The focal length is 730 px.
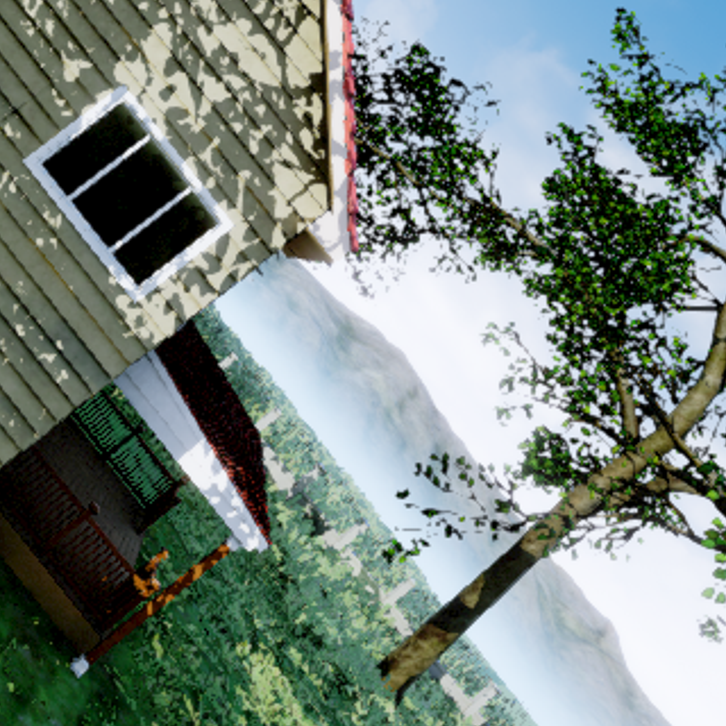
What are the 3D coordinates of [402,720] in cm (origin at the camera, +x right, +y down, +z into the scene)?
(102, 1120, 2595)

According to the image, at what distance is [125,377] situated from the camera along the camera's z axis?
9882 millimetres

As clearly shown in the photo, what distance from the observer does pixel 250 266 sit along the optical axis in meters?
7.95

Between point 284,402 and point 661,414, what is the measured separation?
153 ft

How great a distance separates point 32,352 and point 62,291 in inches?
29.4

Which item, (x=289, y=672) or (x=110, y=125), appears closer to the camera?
(x=110, y=125)

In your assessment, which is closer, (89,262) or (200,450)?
(89,262)

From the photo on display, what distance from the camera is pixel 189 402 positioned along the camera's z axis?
10.2 metres

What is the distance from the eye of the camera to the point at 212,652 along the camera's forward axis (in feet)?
48.9

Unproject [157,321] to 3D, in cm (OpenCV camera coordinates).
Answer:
(-230, -48, 786)

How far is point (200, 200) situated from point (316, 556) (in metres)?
22.4

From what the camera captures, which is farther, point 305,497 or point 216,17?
point 305,497

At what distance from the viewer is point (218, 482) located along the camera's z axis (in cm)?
1030

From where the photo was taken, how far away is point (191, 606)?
51.9 feet

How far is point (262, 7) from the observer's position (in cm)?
751

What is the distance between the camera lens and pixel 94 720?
1019 centimetres

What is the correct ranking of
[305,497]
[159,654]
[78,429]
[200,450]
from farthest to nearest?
[305,497], [78,429], [159,654], [200,450]

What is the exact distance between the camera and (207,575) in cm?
1799

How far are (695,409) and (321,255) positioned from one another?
21.7 meters

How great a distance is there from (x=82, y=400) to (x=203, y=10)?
4536 mm

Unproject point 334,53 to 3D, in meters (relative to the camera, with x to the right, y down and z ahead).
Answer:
(-0.32, -3.37, 7.47)

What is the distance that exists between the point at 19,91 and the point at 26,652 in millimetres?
7096

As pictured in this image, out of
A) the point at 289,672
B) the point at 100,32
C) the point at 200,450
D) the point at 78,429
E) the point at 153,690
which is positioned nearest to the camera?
the point at 100,32
